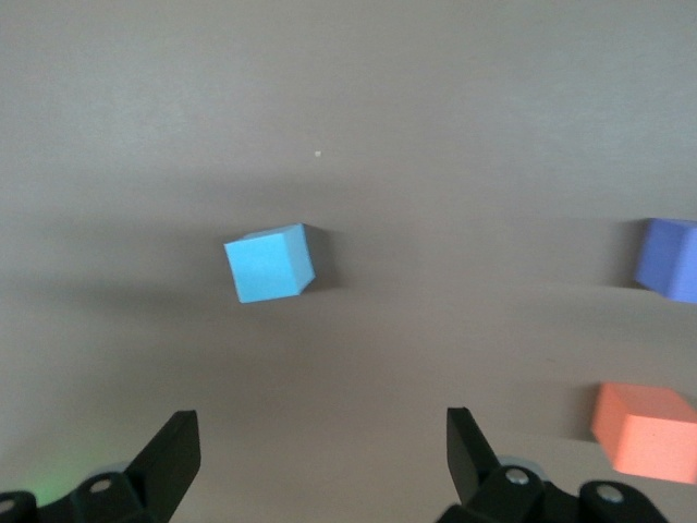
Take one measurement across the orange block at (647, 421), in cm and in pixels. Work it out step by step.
True size ≈ 8.4 cm
Edges: (641, 475), (651, 387)
Size in the image = √((651 − 641)² + (475 − 387)²) = 89 px
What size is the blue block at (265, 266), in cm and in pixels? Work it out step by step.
True size ≈ 7.6 cm
Edges: (232, 274), (308, 256)
Size in the image = √((308 − 232)² + (274 − 256)²) = 78 px
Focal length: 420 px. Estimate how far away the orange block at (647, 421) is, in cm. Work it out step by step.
Depth = focal length × true size ÷ size in the image = 420 × 8.4 ÷ 89 = 39.6 cm
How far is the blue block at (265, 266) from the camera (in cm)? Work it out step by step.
Depth = focal length × true size ÷ size in the image = 420 × 7.6 ÷ 78 = 40.9 cm
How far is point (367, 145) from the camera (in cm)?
40.6
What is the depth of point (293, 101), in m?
0.41
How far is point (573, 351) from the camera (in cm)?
42.1
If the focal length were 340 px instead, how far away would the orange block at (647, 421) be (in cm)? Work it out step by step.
Depth = focal length × true size ÷ size in the image = 340 × 8.4 ÷ 89 = 32.1 cm
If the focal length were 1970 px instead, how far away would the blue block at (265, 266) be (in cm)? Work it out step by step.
Depth = focal length × true size ÷ size in the image = 1970 × 7.6 ÷ 78 = 191.9 cm
